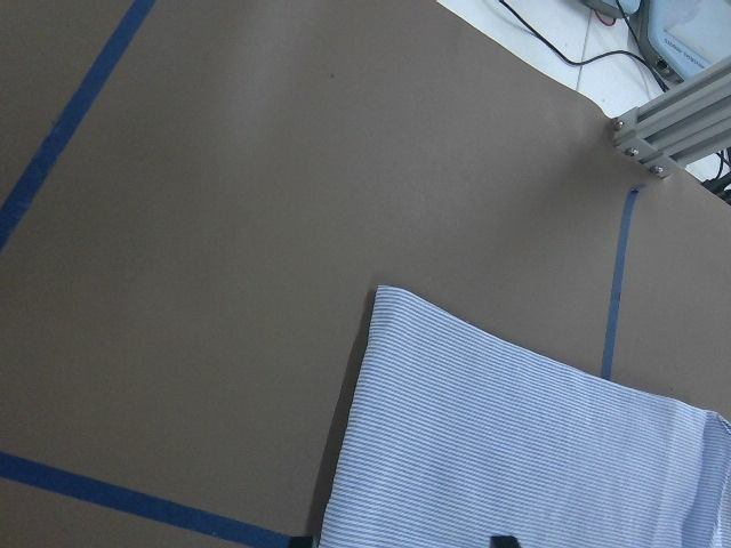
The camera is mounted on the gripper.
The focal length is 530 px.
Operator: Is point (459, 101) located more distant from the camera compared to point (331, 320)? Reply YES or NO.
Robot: YES
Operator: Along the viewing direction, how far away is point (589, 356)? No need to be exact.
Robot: 40 centimetres
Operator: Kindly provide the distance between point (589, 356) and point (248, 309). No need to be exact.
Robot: 26 centimetres
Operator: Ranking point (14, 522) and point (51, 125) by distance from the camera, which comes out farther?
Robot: point (51, 125)
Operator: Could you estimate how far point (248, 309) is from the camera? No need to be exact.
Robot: 30 centimetres
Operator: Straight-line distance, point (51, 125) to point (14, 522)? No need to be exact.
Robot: 19 centimetres
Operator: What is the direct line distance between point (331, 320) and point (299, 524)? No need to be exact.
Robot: 11 centimetres
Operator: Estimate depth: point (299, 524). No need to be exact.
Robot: 28 centimetres
